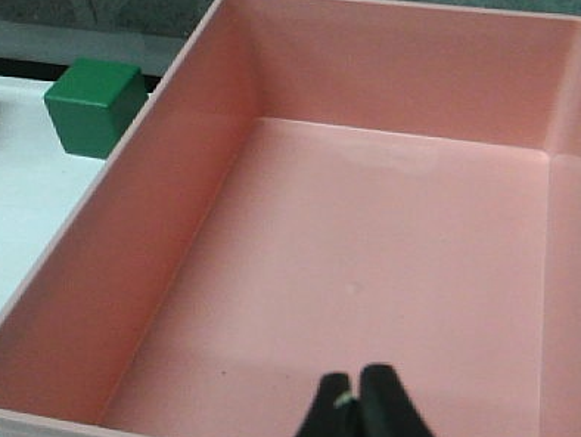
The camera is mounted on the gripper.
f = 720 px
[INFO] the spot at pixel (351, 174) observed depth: 49.7 centimetres
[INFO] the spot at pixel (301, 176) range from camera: 49.8 centimetres
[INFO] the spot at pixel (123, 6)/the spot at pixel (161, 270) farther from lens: the spot at pixel (123, 6)
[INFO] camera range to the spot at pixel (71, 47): 58.0 centimetres
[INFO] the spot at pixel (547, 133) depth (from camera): 49.2 centimetres
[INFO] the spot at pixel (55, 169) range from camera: 52.0 centimetres
